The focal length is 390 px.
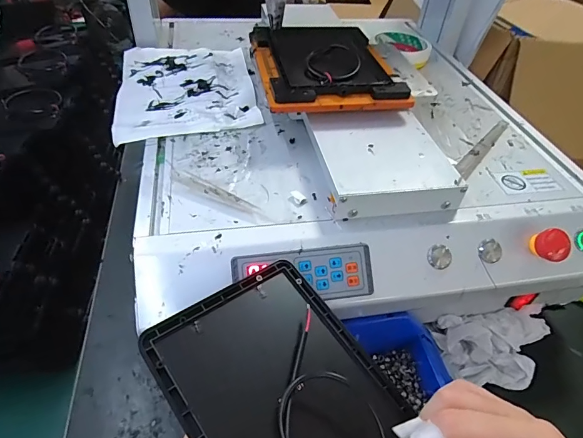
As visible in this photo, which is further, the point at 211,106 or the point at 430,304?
the point at 211,106

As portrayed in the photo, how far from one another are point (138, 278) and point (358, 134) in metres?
0.244

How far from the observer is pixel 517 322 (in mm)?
413

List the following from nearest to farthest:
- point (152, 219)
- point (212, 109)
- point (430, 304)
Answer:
1. point (152, 219)
2. point (430, 304)
3. point (212, 109)

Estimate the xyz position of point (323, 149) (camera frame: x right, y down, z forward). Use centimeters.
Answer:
(3.0, -6.5, 37.0)

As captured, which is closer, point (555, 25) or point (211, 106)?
point (211, 106)

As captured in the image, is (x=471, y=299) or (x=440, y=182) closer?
(x=440, y=182)

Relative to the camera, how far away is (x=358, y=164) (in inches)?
14.09

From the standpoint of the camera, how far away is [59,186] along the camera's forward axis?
18.32 inches

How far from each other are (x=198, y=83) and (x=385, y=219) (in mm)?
308

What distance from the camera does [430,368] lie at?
36.9cm

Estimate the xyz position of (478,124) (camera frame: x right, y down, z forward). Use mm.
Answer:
(230, -116, 482)

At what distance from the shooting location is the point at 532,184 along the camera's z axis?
1.313ft

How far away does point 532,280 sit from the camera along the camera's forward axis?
14.05 inches

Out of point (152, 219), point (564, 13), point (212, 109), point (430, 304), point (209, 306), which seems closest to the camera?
point (209, 306)

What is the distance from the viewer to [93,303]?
44.6 cm

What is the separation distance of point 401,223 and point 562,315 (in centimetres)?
28.0

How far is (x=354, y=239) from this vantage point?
13.19 inches

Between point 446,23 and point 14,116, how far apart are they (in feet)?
2.220

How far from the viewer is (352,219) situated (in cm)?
34.6

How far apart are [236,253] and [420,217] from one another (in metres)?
0.167

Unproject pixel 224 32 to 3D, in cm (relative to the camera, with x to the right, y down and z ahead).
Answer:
(-11.2, -31.2, 65.7)

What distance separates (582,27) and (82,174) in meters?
1.210
